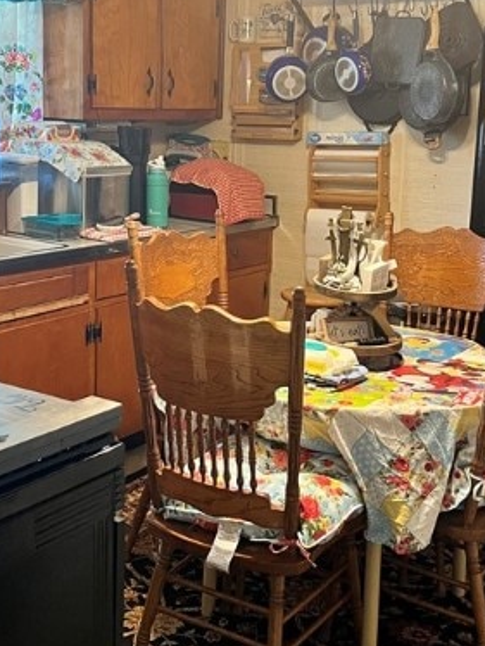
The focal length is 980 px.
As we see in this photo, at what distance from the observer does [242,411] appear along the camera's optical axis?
2.14 meters

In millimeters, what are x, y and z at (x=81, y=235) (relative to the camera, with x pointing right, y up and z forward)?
(-631, 343, 3832)

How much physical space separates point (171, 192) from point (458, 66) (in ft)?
4.58

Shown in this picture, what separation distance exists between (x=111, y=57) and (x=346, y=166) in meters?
1.11

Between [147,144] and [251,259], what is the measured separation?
725mm

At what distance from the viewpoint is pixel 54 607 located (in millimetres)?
1515

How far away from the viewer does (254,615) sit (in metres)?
2.79

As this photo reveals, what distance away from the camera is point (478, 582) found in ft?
8.26

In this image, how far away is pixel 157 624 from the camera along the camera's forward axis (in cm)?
280

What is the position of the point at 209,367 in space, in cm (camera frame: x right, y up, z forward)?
(-7, -9, 213)

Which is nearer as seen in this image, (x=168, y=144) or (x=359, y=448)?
(x=359, y=448)

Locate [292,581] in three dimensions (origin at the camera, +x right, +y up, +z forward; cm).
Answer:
(15, -78, 304)

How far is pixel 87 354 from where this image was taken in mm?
3752

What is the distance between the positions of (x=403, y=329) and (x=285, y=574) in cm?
107

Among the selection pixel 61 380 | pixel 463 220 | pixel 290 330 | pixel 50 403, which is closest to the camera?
pixel 50 403

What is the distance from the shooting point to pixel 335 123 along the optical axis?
15.1 ft

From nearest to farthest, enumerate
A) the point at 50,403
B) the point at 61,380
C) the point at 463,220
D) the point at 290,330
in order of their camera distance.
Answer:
the point at 50,403 → the point at 290,330 → the point at 61,380 → the point at 463,220

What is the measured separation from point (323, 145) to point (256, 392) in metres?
2.44

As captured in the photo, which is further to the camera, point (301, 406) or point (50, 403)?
point (301, 406)

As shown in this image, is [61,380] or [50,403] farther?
[61,380]

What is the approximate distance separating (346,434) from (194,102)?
2.69m

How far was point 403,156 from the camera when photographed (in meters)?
4.42

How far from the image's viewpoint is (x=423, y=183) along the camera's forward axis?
440cm
